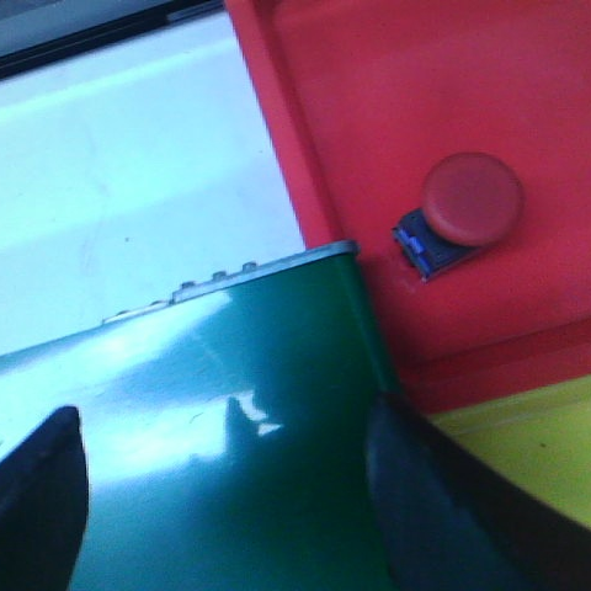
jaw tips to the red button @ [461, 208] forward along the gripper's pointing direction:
0.134 metres
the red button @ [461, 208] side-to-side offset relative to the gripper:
right by 0.090 metres
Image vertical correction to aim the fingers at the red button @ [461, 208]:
up
